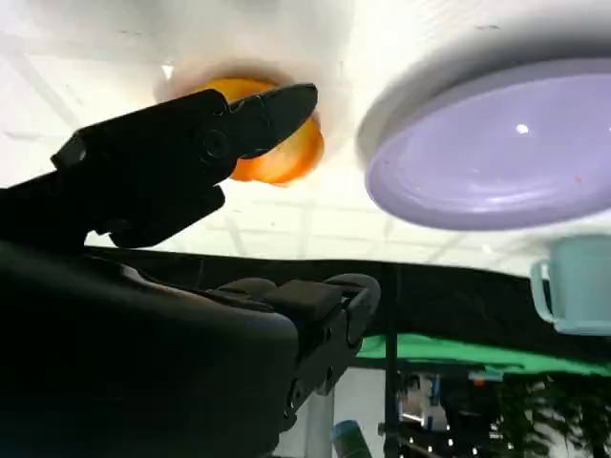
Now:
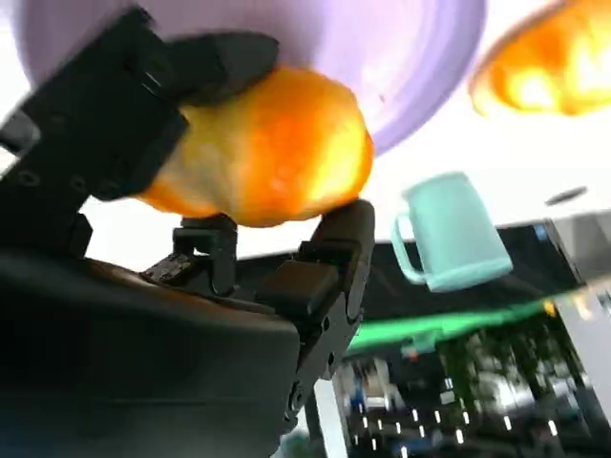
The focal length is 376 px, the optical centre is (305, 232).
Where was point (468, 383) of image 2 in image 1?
[521, 428]
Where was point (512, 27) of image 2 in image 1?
out of view
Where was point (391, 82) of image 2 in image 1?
[595, 173]
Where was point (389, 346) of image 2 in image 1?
[458, 368]
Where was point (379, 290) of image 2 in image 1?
[473, 314]
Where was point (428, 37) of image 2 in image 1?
out of view
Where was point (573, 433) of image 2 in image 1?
out of view
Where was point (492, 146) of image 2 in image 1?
out of view
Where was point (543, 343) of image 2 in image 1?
out of view
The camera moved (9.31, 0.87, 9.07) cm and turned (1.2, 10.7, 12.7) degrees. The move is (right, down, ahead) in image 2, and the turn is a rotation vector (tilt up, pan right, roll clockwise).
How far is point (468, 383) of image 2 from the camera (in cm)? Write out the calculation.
Match in image 1: (521, 428)
Lens distortion: small
Without the rotation = (521, 428) rotated by (-1.2, -10.7, -12.7) degrees = (472, 379)
Disparity in x = 472 − 468 = 4 px, too small to triangulate
Depth ≈ 371.0 cm
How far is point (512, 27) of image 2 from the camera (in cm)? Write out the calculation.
Match in image 1: out of view, so can't triangulate
Depth ≈ 19.7 cm
